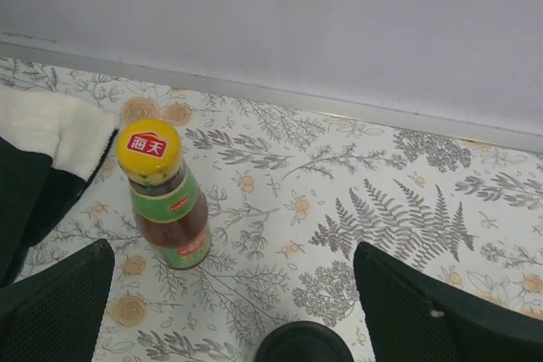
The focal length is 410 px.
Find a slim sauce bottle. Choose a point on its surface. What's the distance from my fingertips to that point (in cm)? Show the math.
Where the fingertips would meet: pixel (235, 250), depth ≈ 14.9 cm
Slim sauce bottle: pixel (169, 203), depth ≈ 23.6 cm
Forward = object depth − fingertip depth = 23.6 − 14.9 = 8.7 cm
Right of the fingertips ≈ -3.9 cm
Down from the fingertips ≈ -1.6 cm
Straight-line distance = √(forward² + right² + down²) = √(8.7² + (-3.9)² + (-1.6)²) = 9.7 cm
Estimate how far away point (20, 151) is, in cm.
35.4
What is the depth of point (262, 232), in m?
0.386
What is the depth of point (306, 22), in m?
0.364
